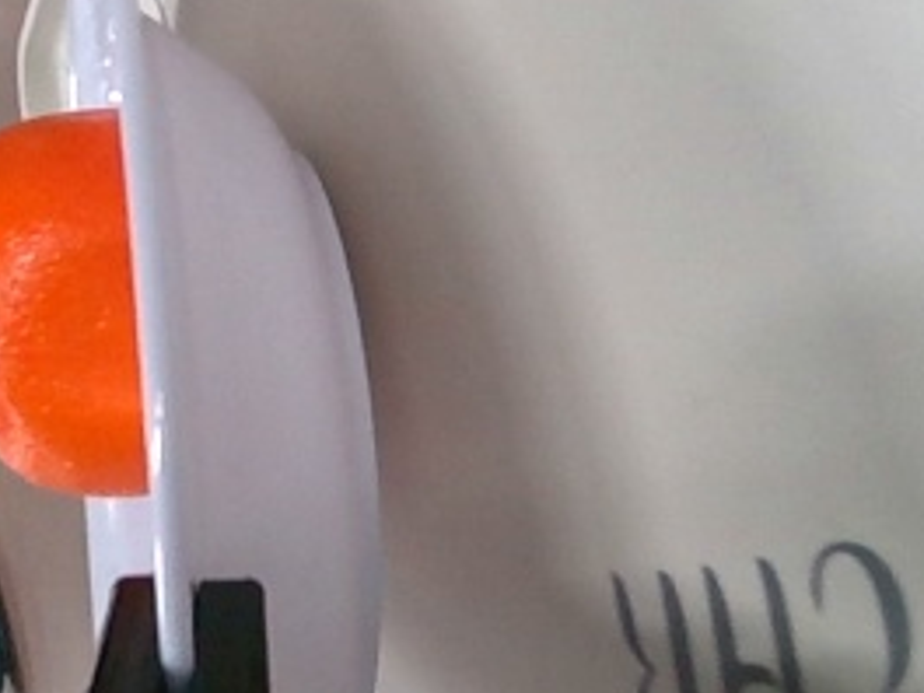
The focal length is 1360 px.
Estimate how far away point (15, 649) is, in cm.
83.2
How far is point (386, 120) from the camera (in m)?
0.22
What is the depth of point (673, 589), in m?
0.17
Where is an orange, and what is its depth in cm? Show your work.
Location: (40, 204)
Edges: (31, 121), (57, 488)
Apparent span = √((57 − 31)² + (488 − 121)²) = 368 px
Real span ≈ 6.2 cm
Distance from the camera = focal length × real span / apparent span = 1360 × 6.2 / 368 = 22.9 cm
